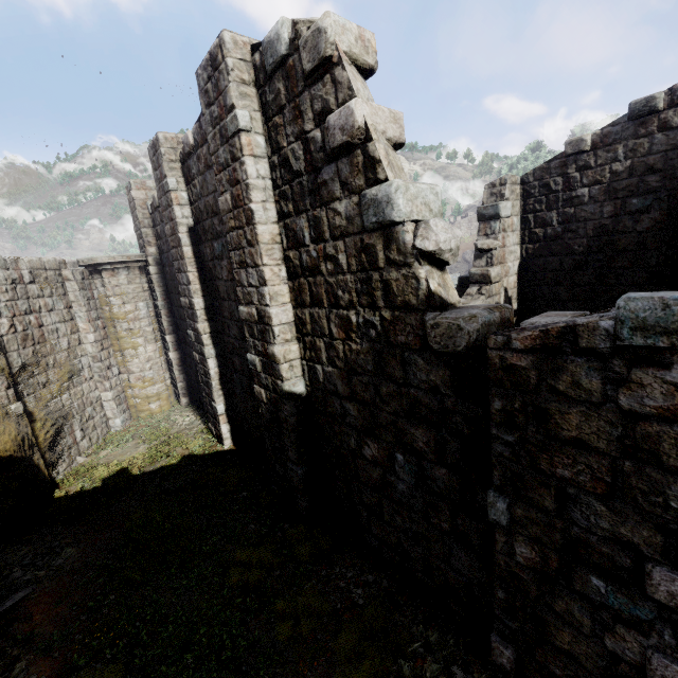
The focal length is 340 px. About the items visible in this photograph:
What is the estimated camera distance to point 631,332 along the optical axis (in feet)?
6.68

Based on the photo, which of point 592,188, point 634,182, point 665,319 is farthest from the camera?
point 592,188

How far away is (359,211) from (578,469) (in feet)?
11.0

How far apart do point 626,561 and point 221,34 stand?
7405mm

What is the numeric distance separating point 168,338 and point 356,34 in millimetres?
11941

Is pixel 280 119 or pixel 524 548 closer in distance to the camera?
pixel 524 548

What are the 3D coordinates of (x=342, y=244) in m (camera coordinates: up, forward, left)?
(1.26, 4.50, -0.05)

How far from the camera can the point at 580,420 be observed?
240 cm

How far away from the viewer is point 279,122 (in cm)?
495

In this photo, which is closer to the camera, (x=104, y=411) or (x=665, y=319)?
(x=665, y=319)

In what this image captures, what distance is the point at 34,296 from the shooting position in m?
9.76

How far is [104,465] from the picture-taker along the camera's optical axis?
33.4ft

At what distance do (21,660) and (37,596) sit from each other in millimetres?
1256

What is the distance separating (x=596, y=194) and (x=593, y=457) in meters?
10.4

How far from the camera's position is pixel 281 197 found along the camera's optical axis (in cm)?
536

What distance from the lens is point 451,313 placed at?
136 inches

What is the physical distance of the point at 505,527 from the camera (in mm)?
3051

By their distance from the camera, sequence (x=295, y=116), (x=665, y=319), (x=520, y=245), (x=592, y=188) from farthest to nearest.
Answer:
1. (x=520, y=245)
2. (x=592, y=188)
3. (x=295, y=116)
4. (x=665, y=319)

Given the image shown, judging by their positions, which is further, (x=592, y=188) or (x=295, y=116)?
(x=592, y=188)

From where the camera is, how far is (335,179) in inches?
170

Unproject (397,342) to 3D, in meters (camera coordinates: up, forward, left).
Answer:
(-0.05, 4.14, -0.72)

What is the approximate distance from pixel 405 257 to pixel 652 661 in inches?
146

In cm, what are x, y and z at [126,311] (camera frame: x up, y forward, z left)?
(99, 1244, 779)
